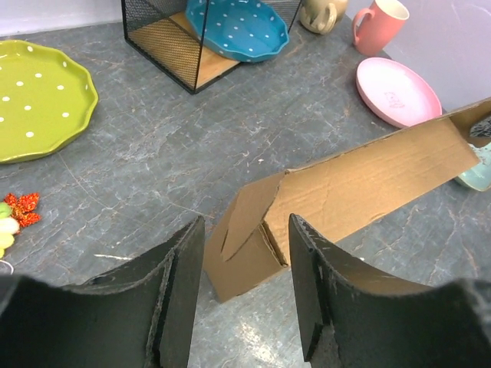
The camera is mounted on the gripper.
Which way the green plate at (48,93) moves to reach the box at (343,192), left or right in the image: right.
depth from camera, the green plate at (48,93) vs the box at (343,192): farther
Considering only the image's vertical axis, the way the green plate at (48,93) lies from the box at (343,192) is up.
